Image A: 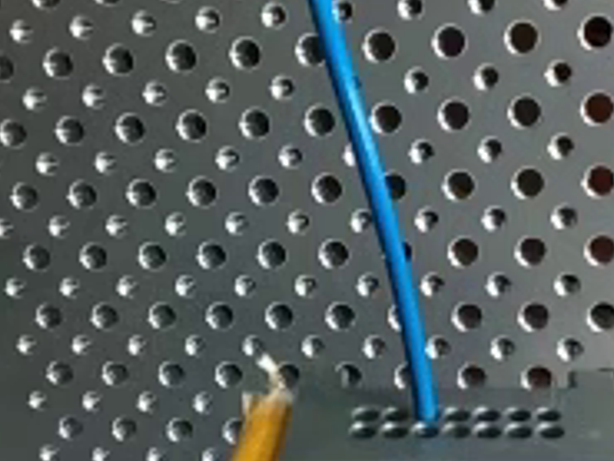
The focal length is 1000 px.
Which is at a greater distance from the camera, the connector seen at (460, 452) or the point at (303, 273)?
The point at (303, 273).
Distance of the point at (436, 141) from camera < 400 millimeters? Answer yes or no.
Yes.
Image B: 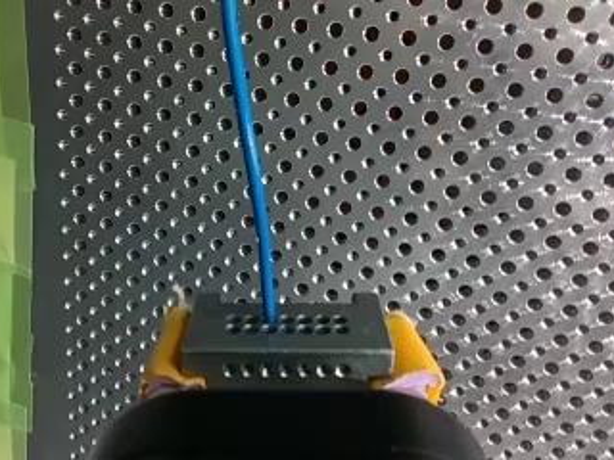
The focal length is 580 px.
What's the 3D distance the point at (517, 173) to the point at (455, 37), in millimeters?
82 millimeters.
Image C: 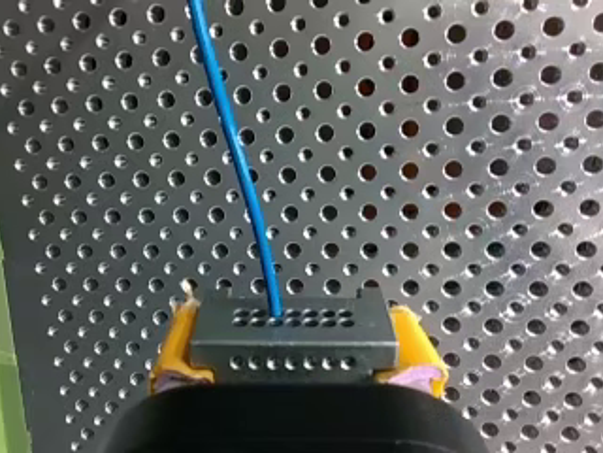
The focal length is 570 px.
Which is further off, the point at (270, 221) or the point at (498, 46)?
The point at (270, 221).
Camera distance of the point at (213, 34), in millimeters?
276 millimeters.
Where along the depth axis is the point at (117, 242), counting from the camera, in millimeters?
315 millimeters.
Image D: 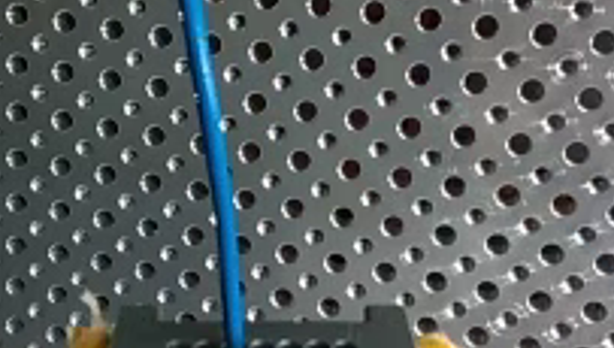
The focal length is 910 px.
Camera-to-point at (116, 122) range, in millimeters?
368 millimeters.
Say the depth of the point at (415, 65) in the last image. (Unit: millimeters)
342 millimeters.
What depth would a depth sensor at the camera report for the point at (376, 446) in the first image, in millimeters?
112 millimeters.
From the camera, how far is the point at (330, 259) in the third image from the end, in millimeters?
370 millimeters.
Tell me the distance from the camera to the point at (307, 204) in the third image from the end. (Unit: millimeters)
364 millimeters.
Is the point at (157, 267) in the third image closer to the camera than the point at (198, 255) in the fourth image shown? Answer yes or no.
Yes.
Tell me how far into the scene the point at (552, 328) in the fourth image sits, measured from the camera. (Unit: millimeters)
362 millimeters.
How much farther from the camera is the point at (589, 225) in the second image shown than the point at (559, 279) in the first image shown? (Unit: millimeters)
50 millimeters.
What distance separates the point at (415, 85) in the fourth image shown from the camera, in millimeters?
344 millimeters.
